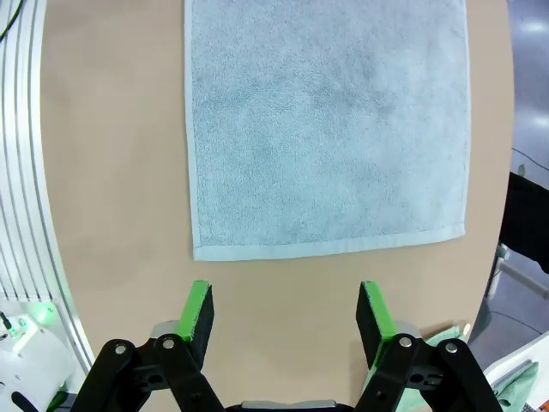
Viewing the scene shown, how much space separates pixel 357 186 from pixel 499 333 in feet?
8.188

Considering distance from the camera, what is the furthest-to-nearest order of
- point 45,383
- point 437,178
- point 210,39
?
point 45,383 → point 437,178 → point 210,39

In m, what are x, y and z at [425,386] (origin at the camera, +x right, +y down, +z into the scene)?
(0.053, 0.062, 0.089)

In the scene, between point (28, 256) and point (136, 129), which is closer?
point (136, 129)

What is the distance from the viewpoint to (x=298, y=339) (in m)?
0.373

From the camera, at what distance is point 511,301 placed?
178.9 cm

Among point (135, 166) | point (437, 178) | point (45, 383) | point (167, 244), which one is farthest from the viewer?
point (45, 383)

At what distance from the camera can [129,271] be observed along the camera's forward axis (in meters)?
0.309

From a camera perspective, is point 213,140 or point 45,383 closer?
point 213,140

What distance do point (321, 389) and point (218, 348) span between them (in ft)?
0.583

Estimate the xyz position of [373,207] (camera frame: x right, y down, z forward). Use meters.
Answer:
(0.109, -0.006, 0.336)

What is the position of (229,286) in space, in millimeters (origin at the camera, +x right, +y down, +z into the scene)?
(-51, 81, 334)

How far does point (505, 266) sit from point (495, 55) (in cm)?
171.6

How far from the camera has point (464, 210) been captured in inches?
14.34

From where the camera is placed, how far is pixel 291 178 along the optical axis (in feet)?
1.018

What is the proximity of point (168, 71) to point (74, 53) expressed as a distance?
0.106 metres

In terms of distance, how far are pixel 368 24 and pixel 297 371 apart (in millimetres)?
437

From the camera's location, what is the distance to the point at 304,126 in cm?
29.7

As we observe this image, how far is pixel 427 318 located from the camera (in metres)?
0.408

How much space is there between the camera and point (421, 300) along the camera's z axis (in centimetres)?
39.4

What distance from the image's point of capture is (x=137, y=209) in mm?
292

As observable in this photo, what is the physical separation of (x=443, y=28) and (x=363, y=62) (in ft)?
0.420

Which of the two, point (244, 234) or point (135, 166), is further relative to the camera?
point (244, 234)
